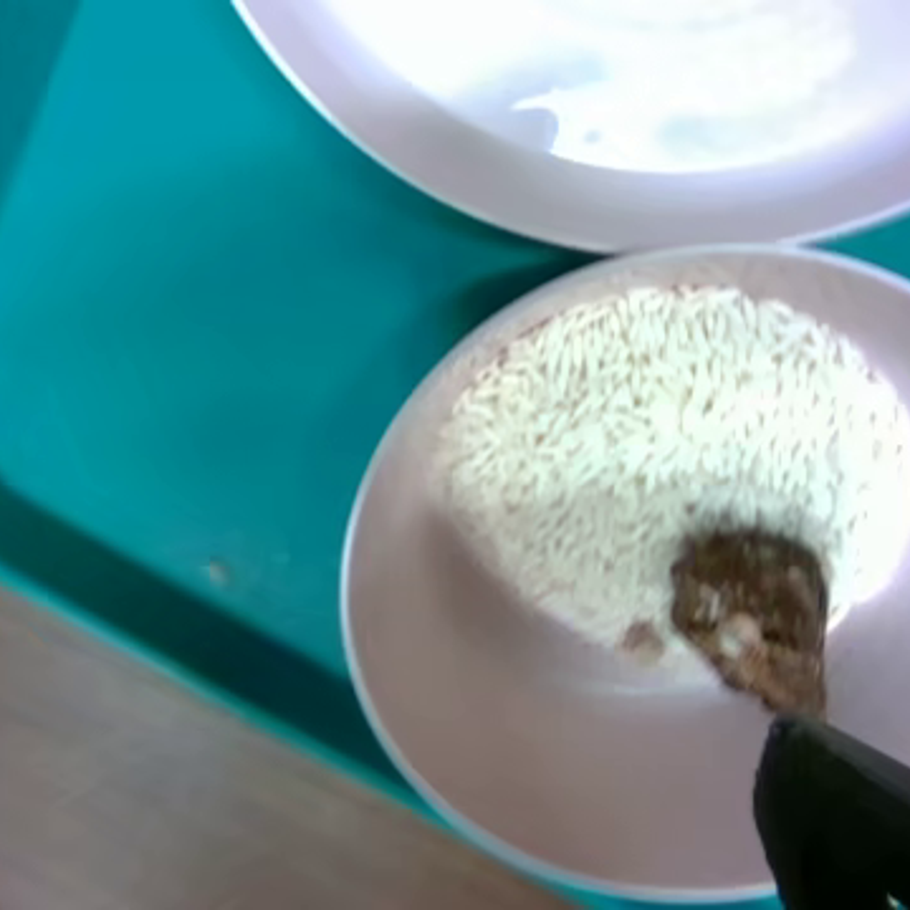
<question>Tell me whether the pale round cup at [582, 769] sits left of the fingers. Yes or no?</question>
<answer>No</answer>
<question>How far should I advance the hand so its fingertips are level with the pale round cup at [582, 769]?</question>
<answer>0.057 m</answer>
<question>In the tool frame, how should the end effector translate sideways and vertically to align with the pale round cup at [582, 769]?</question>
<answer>0.046 m right and 0.061 m down</answer>
